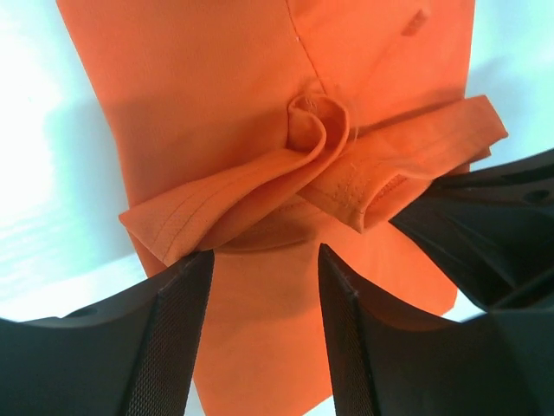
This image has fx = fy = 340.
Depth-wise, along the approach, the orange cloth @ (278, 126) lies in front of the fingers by 0.041 metres.
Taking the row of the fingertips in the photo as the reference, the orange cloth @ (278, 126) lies above it.
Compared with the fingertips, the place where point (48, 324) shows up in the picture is lower.
